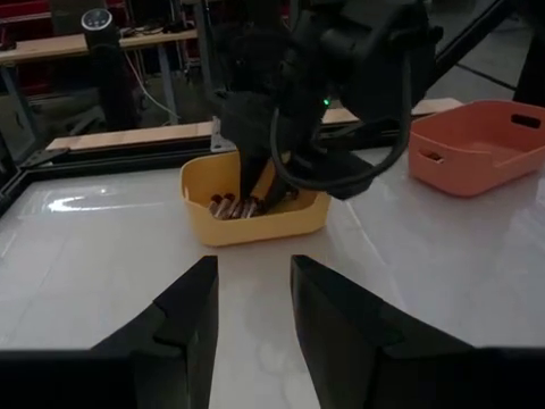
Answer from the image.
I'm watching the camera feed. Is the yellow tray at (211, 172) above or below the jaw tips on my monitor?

In the photo, the yellow tray at (211, 172) is above the jaw tips.

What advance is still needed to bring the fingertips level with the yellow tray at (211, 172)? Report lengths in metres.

Still 0.315 metres.

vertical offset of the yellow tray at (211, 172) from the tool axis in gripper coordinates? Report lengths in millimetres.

Shift 51 millimetres down.

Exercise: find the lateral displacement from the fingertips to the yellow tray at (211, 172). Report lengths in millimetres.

Estimate: 21 millimetres left.

